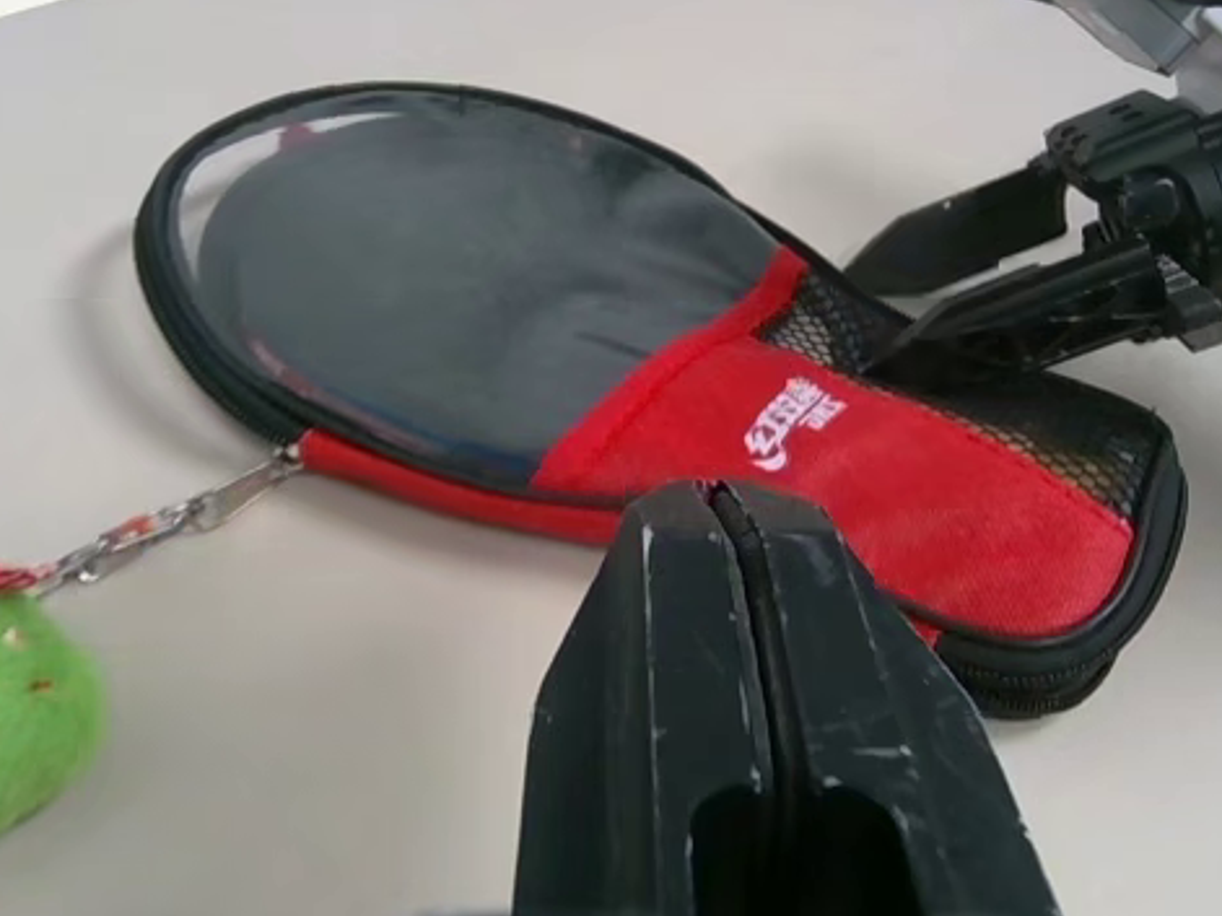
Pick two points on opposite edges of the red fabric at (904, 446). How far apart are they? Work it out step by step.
Actual size ≈ 11.5 cm
Opposite edges: (647, 366), (1112, 511)
Size in pixels = √((1112 − 647)² + (511 − 366)²) = 487 px
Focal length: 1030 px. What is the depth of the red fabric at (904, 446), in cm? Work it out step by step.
Depth = focal length × actual size ÷ size in pixels = 1030 × 11.5 ÷ 487 = 24.3 cm
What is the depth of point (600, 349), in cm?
26.2
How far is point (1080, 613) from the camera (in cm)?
21.7
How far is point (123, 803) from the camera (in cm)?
16.8
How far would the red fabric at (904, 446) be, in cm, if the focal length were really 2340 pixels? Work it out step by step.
Depth = focal length × actual size ÷ size in pixels = 2340 × 11.5 ÷ 487 = 55.3 cm
